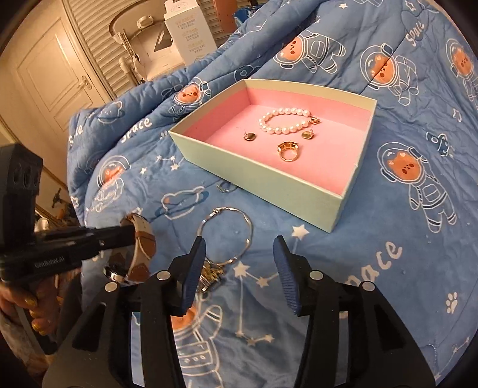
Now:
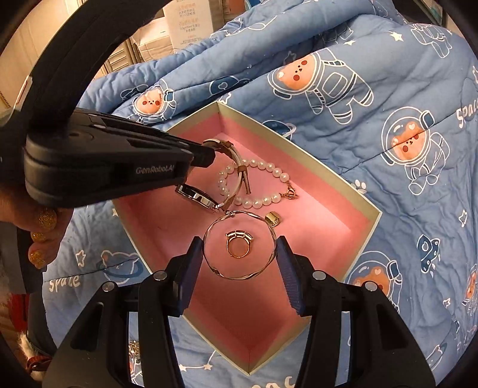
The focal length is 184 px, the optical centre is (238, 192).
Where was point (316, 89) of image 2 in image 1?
[307, 55]
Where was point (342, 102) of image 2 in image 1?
[327, 58]
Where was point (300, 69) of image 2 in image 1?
[293, 46]
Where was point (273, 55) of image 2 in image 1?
[272, 45]
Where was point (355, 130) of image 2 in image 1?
[343, 75]
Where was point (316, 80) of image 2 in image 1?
[305, 49]
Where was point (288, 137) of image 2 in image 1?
hidden
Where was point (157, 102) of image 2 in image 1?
[194, 93]
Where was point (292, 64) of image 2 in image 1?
[287, 46]
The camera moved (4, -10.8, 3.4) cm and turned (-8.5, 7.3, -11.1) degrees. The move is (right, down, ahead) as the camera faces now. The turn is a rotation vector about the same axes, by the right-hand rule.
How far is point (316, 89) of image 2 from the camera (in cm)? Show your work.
Match in image 1: (307, 55)
Lens distortion: too large to triangulate
Estimated depth ≈ 15.3 cm
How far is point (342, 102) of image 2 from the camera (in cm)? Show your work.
Match in image 1: (327, 58)
Lens distortion: too large to triangulate
Estimated depth ≈ 15.1 cm
